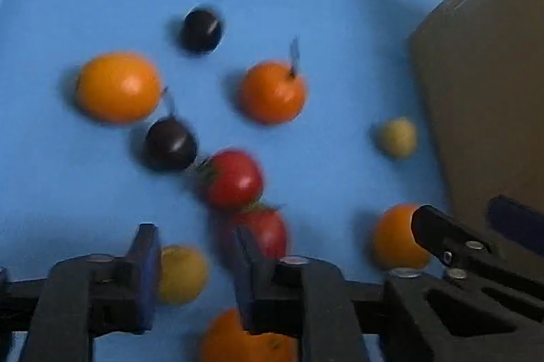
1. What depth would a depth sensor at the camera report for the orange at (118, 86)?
24.3 centimetres.
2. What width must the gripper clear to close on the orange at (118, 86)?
4.2 centimetres.
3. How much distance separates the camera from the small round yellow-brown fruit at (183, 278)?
20.5 centimetres.
